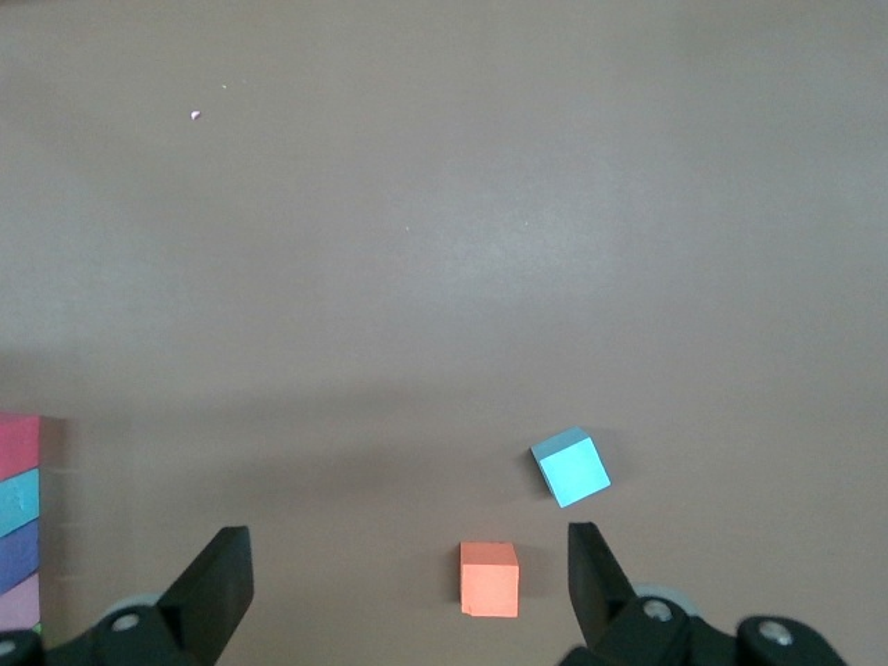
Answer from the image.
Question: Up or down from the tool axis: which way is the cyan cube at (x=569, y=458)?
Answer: down

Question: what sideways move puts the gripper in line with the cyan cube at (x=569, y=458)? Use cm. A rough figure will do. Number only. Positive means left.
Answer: -15

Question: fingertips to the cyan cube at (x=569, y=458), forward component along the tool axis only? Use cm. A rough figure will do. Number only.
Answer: 40

